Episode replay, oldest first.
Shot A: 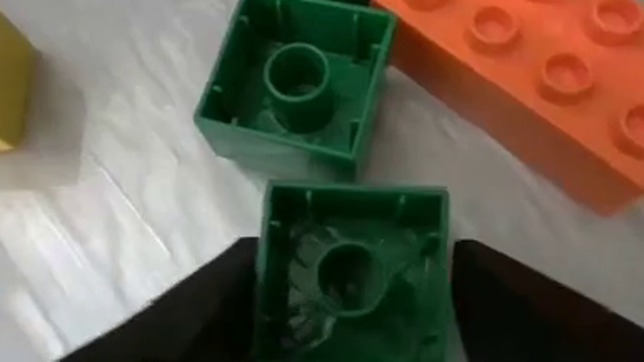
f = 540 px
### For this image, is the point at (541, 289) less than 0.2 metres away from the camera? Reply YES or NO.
YES

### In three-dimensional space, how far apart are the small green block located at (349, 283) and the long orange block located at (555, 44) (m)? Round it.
0.06

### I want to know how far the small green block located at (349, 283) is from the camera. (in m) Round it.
0.10

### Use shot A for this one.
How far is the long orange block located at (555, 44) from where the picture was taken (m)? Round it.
0.10

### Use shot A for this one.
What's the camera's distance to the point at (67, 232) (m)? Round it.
0.12

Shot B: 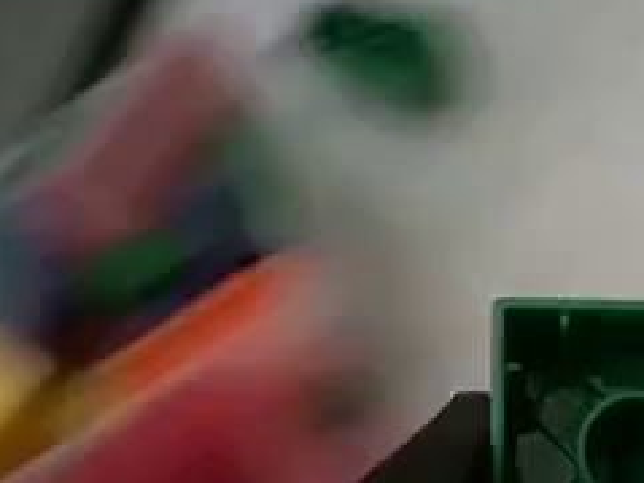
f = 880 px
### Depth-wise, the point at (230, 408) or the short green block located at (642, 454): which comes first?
short green block located at (642, 454)

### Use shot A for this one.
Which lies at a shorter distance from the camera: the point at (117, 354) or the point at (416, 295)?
point at (117, 354)

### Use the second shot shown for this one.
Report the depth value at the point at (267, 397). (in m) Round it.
0.25

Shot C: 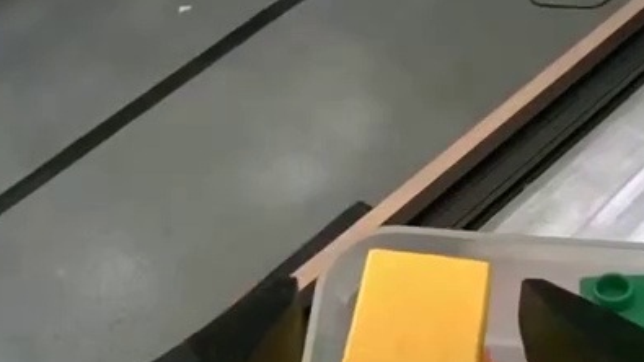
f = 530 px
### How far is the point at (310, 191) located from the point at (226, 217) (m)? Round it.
0.22

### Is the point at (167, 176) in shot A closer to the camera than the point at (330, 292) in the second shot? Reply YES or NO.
YES

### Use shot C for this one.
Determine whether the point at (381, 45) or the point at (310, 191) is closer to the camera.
point at (310, 191)

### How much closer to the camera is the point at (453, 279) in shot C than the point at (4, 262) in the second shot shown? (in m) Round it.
0.17

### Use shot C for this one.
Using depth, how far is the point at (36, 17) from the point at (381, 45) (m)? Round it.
1.33

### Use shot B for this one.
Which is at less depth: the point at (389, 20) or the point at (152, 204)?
point at (152, 204)

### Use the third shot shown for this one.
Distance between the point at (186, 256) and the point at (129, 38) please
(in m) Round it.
0.90

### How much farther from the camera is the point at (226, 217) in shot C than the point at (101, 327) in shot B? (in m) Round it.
1.01

